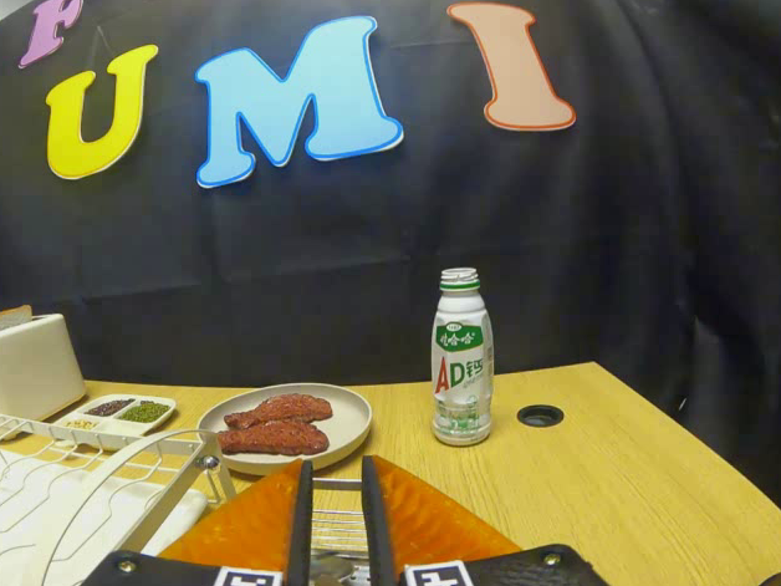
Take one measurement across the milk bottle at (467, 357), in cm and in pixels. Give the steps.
Actual size ≈ 6.1 cm
Opposite edges: (430, 357), (493, 357)
Size in the image = 493 - 430 = 63 px
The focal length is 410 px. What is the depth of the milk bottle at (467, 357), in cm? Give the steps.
Depth = focal length · actual size / size in the image = 410 · 6.1 / 63 = 39.7 cm
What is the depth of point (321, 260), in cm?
60.7
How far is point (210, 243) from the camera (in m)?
0.633
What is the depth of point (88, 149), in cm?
64.6
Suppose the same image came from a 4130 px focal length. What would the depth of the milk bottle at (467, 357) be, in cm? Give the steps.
Depth = focal length · actual size / size in the image = 4130 · 6.1 / 63 = 399.9 cm
